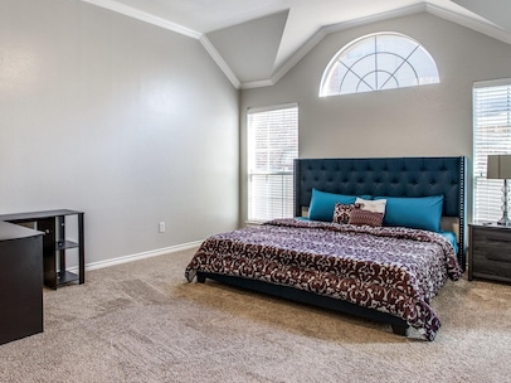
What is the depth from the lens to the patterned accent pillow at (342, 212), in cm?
445.3
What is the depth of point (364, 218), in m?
4.258
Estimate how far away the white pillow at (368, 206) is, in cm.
432.8
